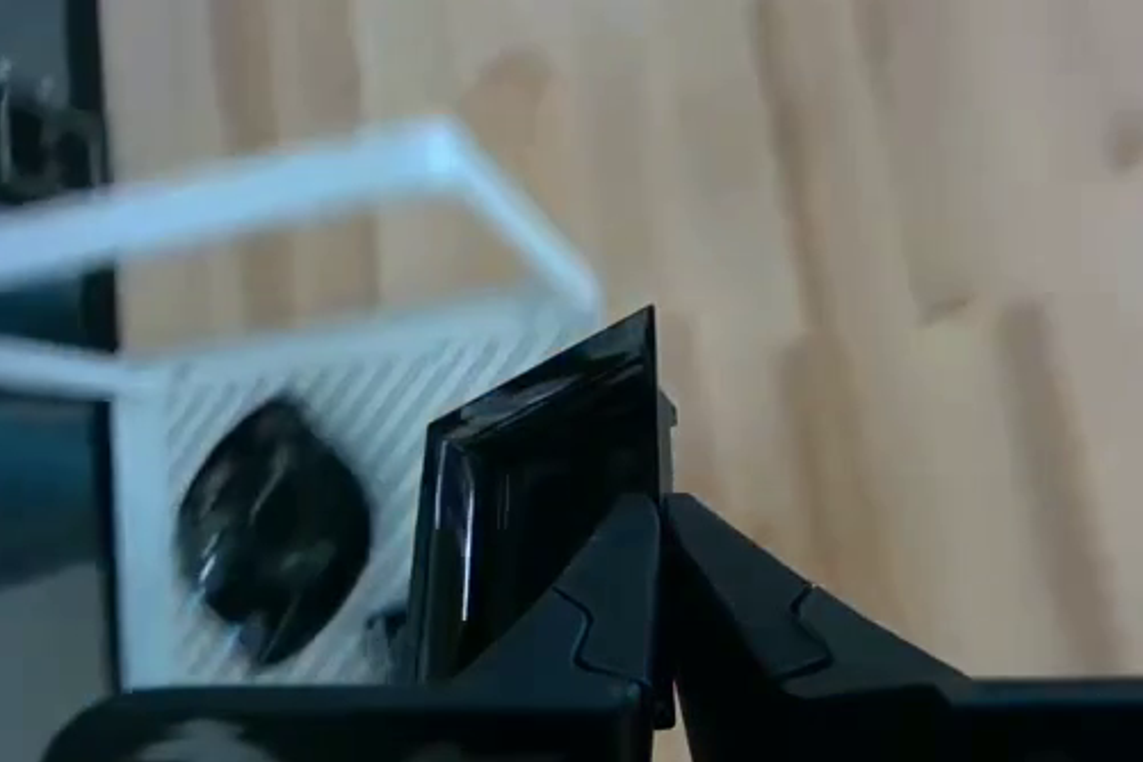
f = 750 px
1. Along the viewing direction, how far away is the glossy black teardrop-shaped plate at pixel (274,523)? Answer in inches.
11.7
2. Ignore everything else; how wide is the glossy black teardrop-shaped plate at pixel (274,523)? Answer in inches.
3.0
